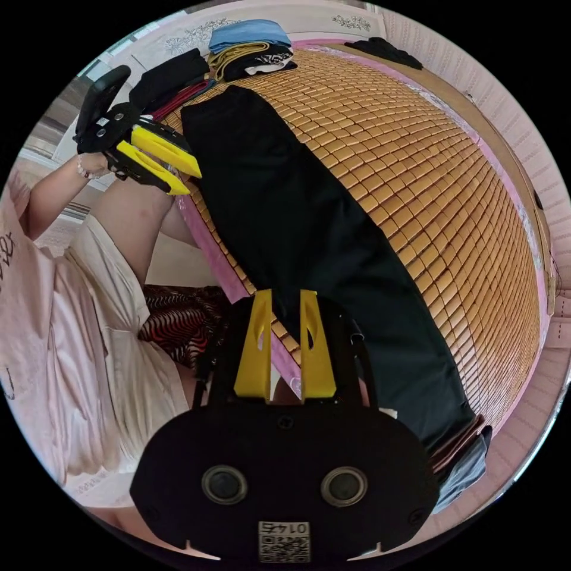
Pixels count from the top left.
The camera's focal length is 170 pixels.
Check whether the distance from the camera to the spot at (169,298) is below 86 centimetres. Yep
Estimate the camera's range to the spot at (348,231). About 22.4 centimetres
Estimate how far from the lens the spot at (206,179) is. About 25.5 centimetres
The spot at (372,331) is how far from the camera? About 21.6 centimetres
